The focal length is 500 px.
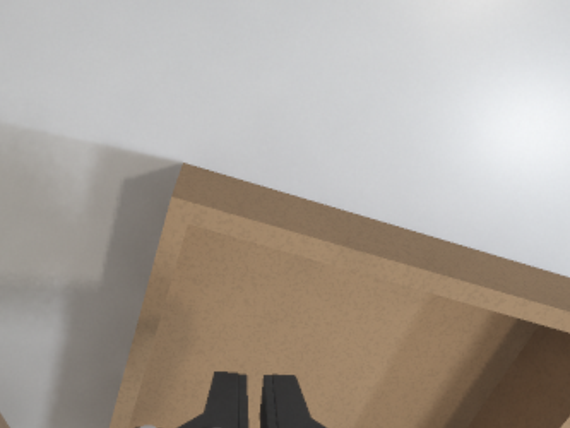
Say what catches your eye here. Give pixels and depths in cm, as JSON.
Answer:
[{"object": "tray", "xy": [367, 355], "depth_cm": 21.0}]

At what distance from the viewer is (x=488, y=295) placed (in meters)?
0.164

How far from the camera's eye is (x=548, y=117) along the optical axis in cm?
18.7

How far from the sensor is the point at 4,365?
7.78 inches

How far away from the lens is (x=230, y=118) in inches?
6.84

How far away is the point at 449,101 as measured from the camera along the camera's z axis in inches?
7.12

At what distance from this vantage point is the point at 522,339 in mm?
215

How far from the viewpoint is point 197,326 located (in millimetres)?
197

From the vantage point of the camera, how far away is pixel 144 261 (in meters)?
0.188
